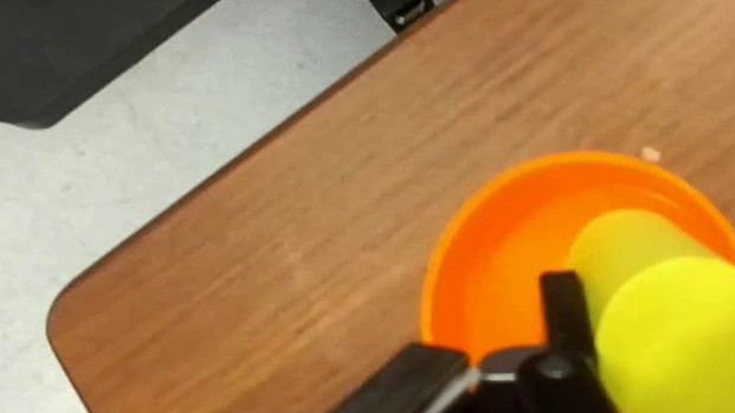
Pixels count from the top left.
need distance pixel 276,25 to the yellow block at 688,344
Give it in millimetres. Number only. 1007
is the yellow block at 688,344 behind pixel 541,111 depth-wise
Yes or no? No.
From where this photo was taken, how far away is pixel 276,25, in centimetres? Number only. 109.5
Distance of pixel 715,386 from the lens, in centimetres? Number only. 12.9
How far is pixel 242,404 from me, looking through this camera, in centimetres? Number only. 27.6
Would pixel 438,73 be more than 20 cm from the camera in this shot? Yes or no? Yes.
